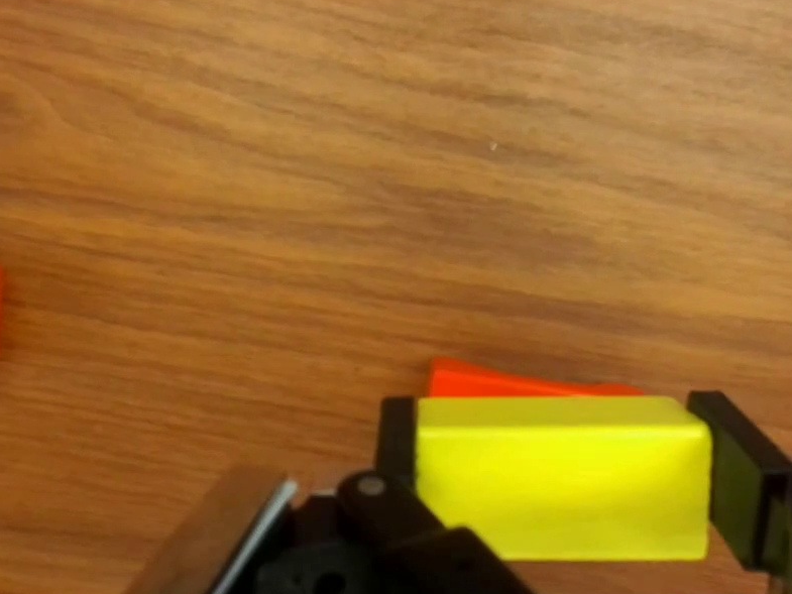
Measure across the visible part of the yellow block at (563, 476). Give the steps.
Physical span ≈ 3.4 cm
Endpoints: (563, 397), (563, 560)
Apparent span = 560 − 397 = 163 px
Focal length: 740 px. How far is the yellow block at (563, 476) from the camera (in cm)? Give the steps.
Distance = focal length × physical span / apparent span = 740 × 3.4 / 163 = 15.4 cm
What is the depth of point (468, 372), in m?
0.203
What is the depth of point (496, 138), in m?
0.219
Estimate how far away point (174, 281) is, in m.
0.224
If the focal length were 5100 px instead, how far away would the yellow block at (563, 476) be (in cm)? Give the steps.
Distance = focal length × physical span / apparent span = 5100 × 3.4 / 163 = 106.4 cm
